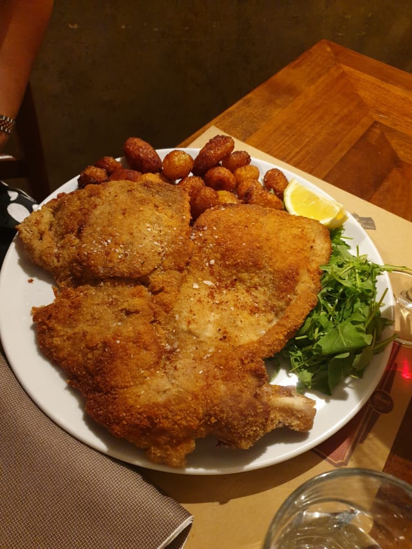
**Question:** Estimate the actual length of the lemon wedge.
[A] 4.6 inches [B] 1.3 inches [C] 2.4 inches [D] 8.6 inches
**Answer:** C

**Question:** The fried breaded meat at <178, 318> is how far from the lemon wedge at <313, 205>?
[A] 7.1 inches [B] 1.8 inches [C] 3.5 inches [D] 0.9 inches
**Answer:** A

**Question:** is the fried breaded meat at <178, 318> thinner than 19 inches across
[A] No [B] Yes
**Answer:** B

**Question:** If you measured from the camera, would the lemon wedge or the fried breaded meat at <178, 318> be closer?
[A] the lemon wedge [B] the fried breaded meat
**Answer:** B

